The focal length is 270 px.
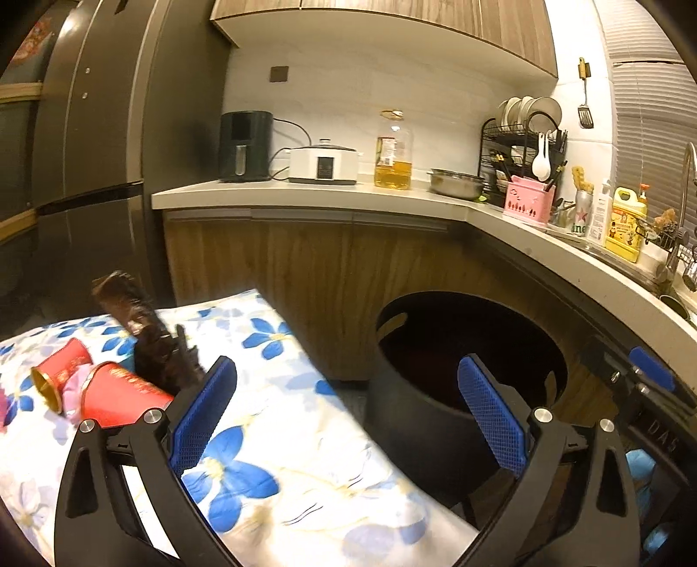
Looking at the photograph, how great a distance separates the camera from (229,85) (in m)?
0.96

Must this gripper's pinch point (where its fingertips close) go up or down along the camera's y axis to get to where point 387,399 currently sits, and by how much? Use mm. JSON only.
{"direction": "down", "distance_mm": 64}

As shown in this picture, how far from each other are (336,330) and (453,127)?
1.13 metres

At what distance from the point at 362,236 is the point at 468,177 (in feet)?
1.98

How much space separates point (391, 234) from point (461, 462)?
665mm

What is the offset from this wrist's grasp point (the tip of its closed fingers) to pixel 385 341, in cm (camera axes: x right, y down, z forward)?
(4.9, 3.5, 19.7)

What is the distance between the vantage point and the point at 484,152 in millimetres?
1144

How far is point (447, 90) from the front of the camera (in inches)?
40.47

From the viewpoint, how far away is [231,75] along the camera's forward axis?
93.8 cm

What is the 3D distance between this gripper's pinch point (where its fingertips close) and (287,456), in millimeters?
139

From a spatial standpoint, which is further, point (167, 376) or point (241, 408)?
point (241, 408)

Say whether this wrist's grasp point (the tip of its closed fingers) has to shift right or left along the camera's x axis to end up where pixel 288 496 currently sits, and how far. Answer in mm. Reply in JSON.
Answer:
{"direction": "left", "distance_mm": 44}

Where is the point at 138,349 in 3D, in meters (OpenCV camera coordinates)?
(-0.191, 0.059, 0.187)

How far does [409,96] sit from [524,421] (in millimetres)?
1400

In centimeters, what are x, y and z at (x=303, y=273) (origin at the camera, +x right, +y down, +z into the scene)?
(-13.1, -3.5, 80.6)

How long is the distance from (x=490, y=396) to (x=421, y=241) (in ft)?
2.45

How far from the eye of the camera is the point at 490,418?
3.01 inches

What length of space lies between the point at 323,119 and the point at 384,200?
0.69m

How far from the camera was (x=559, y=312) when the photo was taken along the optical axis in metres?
0.38

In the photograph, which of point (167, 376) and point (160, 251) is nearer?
point (167, 376)

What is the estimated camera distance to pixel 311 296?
840 mm

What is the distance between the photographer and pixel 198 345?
1.073 ft

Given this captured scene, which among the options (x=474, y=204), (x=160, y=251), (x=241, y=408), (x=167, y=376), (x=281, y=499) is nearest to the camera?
(x=281, y=499)

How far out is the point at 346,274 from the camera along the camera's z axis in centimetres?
81.7

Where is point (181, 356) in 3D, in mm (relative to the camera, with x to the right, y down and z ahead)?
(-140, 60, 190)

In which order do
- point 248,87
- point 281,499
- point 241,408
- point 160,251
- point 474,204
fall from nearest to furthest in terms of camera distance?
point 281,499 → point 241,408 → point 160,251 → point 474,204 → point 248,87
